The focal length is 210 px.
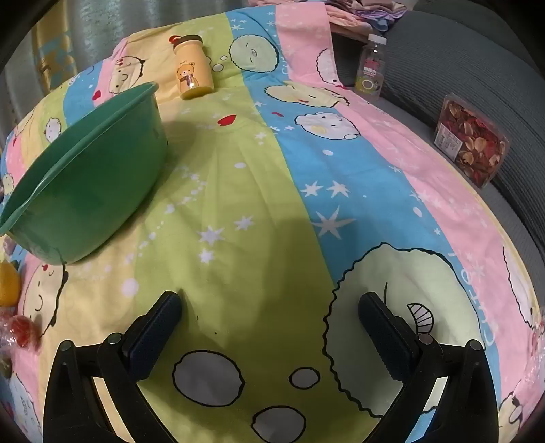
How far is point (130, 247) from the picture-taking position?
0.127 metres

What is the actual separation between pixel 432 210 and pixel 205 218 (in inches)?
7.56

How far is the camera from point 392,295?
0.105m

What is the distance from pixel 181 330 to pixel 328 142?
217mm

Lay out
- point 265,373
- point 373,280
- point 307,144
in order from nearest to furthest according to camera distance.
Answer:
point 265,373 < point 373,280 < point 307,144

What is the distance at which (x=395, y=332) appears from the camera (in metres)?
0.068

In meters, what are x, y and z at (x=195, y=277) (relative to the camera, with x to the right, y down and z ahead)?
(-0.043, 0.026, 0.115)

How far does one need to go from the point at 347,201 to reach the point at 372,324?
3.64 inches

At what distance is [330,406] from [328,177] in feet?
0.528

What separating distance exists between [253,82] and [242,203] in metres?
0.366

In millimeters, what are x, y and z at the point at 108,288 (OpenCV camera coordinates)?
(-111, 38, 109)

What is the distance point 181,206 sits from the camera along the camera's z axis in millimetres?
147

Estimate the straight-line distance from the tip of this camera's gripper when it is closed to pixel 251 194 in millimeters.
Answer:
72

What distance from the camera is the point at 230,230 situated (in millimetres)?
135

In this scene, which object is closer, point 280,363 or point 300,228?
point 280,363

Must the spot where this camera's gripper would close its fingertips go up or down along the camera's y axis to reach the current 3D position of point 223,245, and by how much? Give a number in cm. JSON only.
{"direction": "up", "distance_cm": 2.9}

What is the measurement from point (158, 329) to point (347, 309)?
3.76 inches

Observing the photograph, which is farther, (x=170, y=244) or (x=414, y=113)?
(x=414, y=113)

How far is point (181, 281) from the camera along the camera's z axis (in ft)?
0.371

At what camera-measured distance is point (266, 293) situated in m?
0.110

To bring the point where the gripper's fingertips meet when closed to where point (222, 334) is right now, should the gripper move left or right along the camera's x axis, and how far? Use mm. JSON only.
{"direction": "left", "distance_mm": 25}

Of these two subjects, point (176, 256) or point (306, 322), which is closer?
point (306, 322)

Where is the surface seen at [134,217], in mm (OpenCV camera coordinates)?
(-108, -12, 142)

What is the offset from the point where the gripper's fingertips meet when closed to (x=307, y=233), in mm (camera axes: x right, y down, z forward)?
(22, -36, 4)

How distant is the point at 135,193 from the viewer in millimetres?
125

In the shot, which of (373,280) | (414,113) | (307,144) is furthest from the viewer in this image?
(414,113)

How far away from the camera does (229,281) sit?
11.4 centimetres
